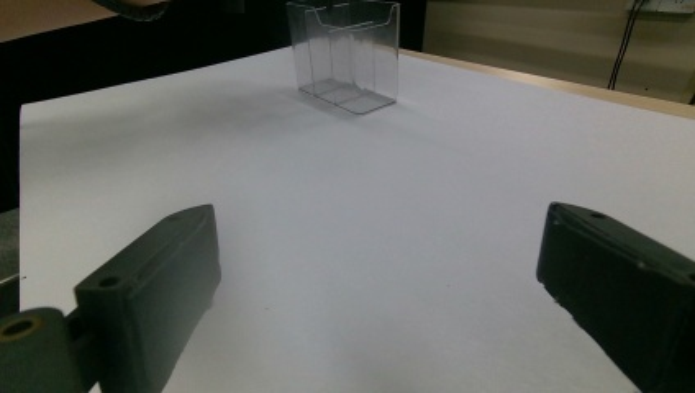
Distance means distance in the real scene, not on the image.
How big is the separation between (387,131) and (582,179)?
163 millimetres

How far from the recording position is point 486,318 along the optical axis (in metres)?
0.166

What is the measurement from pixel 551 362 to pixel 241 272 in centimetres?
15.7

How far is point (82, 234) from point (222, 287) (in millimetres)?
124

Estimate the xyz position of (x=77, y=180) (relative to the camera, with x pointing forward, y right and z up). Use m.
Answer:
(0.304, -0.231, 0.013)

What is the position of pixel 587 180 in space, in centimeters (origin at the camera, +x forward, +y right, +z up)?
(25.2, 17.1, 1.1)

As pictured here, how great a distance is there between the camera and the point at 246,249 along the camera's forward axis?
8.57 inches

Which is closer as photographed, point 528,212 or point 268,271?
point 268,271

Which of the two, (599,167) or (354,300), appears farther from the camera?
(599,167)

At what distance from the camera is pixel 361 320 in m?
0.171

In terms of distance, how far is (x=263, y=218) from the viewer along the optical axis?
0.793ft

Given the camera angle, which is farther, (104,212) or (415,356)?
(104,212)

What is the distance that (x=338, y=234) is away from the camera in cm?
22.2

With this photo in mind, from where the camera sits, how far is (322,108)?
39.6 cm

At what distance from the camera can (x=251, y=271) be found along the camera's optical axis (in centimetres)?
20.3

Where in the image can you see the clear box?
(349, 54)

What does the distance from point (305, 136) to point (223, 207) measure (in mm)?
118

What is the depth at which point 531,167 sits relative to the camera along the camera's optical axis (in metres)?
0.270
